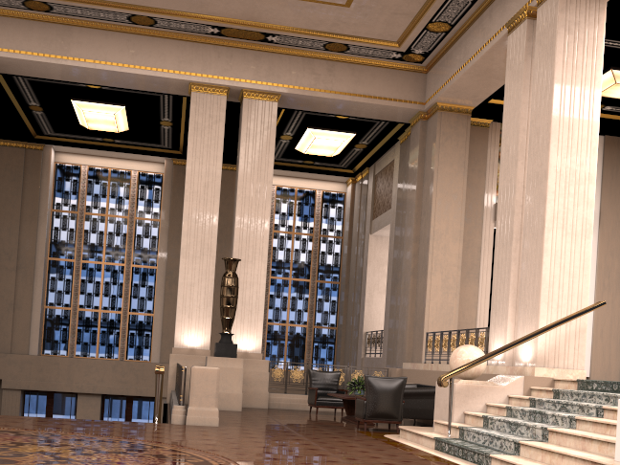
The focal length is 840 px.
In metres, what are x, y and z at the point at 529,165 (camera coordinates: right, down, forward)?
(3.10, -0.94, 12.07)

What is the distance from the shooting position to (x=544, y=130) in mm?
11690

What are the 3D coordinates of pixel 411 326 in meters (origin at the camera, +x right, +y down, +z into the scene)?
(2.12, 1.95, 17.43)

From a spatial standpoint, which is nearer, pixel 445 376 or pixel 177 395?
pixel 445 376

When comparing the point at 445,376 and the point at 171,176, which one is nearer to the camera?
the point at 445,376

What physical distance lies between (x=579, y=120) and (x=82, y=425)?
7628mm

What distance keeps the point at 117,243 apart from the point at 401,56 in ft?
33.9

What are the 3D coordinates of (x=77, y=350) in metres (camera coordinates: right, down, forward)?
(-6.44, 3.27, 23.33)

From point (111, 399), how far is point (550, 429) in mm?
16793

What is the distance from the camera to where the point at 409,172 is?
18.5m

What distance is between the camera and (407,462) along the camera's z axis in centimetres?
832

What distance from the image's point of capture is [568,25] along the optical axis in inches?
463

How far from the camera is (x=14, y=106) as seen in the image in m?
20.3

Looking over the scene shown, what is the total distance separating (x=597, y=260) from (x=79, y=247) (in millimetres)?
13751

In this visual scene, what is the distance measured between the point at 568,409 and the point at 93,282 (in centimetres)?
1702

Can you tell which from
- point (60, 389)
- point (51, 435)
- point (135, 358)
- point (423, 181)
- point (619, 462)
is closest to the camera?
point (619, 462)

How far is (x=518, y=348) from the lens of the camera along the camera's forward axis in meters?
11.7

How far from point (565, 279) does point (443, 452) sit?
3.15 m

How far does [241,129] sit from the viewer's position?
1742 centimetres

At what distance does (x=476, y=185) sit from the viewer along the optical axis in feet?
59.4

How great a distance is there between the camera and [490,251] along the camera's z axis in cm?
1801

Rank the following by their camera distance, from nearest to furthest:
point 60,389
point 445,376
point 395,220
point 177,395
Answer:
point 445,376 → point 177,395 → point 395,220 → point 60,389

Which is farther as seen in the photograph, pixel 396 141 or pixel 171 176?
pixel 171 176
